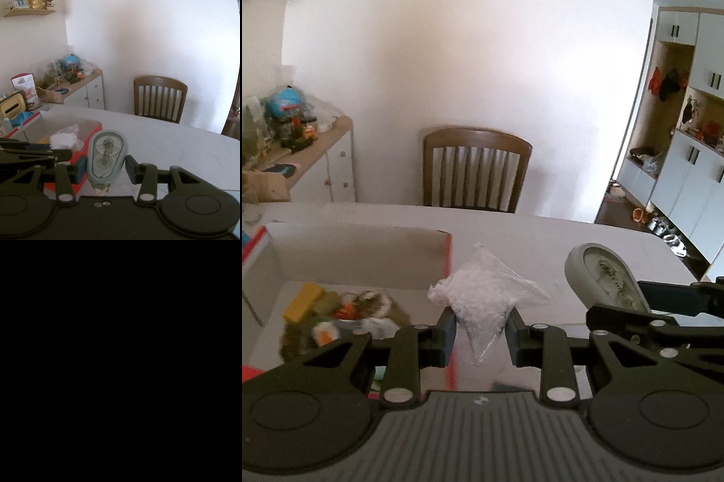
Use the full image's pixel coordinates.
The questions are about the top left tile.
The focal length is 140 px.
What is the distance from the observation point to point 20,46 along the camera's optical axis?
2.209 feet

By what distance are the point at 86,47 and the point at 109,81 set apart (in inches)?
15.61

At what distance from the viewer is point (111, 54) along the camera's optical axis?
1.116 metres

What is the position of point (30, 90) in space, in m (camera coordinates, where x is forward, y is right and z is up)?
(0.646, -0.503, 0.174)

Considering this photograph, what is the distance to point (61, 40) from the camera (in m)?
1.050

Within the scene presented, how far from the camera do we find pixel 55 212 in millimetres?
42

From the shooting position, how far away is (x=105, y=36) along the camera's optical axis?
1039 mm

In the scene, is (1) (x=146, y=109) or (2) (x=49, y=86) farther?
(1) (x=146, y=109)

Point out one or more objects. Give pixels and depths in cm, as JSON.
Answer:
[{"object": "grey correction tape dispenser", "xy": [107, 157], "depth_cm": 13.6}]

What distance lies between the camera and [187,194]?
55 mm

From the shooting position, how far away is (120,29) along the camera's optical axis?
96.9 centimetres

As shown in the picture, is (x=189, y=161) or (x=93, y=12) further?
(x=93, y=12)

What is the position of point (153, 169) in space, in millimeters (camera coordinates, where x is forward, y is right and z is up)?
(89, 23, -34)

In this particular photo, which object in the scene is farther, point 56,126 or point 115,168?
point 56,126

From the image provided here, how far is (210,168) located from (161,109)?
861mm

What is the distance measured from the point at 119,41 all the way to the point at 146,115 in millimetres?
698

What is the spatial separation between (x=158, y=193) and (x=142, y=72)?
3.346 ft

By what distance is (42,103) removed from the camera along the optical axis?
662 mm
